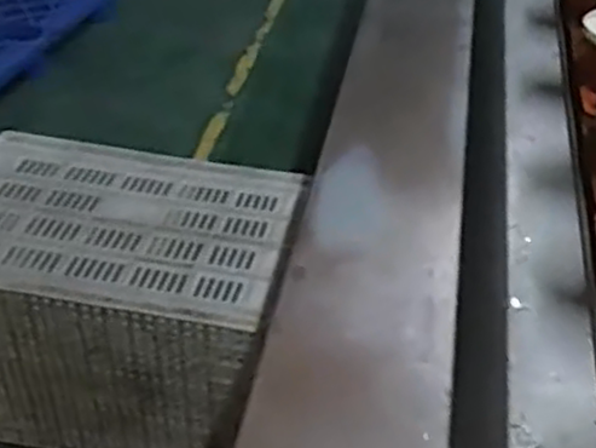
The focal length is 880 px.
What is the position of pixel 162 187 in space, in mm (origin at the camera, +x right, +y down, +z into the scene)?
(-252, -69, 1667)

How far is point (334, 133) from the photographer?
158.4cm

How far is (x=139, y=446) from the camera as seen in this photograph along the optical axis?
1661mm

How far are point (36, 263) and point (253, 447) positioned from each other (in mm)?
665

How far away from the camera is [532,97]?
1214 millimetres

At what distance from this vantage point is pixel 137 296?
1.439 metres

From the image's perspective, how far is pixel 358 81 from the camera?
1628mm

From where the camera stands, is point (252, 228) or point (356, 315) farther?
point (252, 228)

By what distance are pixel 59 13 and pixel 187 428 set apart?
65.29 inches

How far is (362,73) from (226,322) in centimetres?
54.0

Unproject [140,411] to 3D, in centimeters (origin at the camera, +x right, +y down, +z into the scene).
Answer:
(-28.2, 33.7, 161.3)

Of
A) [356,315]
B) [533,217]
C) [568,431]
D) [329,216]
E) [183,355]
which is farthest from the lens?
[183,355]

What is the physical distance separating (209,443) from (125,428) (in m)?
0.165

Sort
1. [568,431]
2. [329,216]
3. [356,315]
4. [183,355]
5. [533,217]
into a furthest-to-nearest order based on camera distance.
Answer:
[183,355], [329,216], [356,315], [533,217], [568,431]

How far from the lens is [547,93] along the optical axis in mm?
1216

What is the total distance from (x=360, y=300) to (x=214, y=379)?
17.69 inches

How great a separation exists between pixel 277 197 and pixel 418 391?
2.207 feet

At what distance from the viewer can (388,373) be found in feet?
3.510

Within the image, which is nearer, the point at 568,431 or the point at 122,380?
the point at 568,431

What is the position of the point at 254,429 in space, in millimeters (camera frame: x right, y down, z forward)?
(-49, 232, 1001)

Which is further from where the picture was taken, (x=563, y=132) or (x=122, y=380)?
(x=122, y=380)

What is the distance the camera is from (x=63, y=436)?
5.572ft

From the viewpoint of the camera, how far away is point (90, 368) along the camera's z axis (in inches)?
61.76
